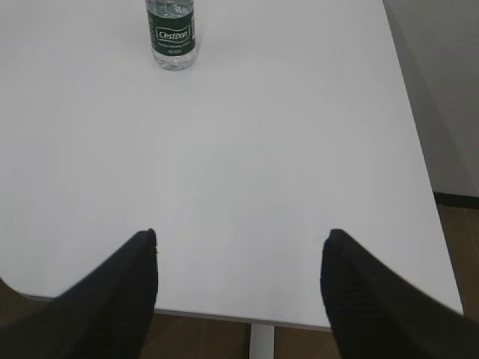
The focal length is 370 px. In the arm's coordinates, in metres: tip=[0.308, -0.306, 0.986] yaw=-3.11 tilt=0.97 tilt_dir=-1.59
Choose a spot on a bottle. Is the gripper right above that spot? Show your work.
Bottle: pixel (170, 16)
Spot straight below the gripper: (215, 333)
Gap right in the picture: about -0.059 m
Gap up in the picture: about 0.334 m
Picture right, in the arm's axes = (cos(yaw), sin(yaw)) = (cos(-3.11), sin(-3.11)) = (-1.000, -0.032)
Picture up, in the arm's axes = (-sin(yaw), cos(yaw)) = (0.032, -1.000)
Move = gap right * picture right + gap up * picture up = -0.059 * (-1.000, -0.032) + 0.334 * (0.032, -1.000) = (0.070, -0.332) m
Target = tip + move = (0.308, -0.306) + (0.070, -0.332) = (0.378, -0.638) m
Distance to move = sqrt(0.070^2 + (-0.332)^2) = 0.339 m
Lined up (within 0.02 m)? 0.339 >= 0.02, so no
